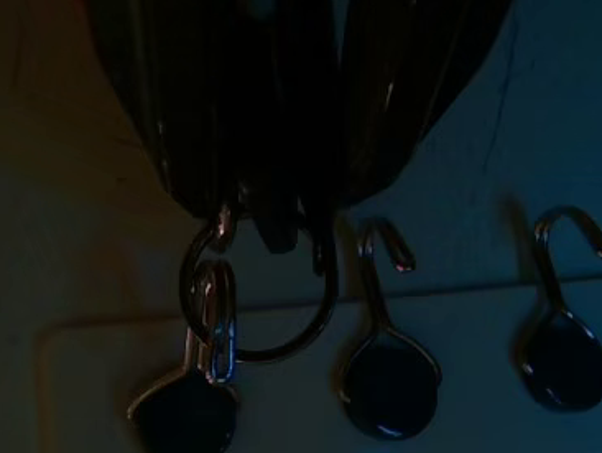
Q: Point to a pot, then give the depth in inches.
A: not in view
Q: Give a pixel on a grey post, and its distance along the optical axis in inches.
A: not found
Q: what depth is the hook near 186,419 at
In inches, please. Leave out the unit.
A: 4.6
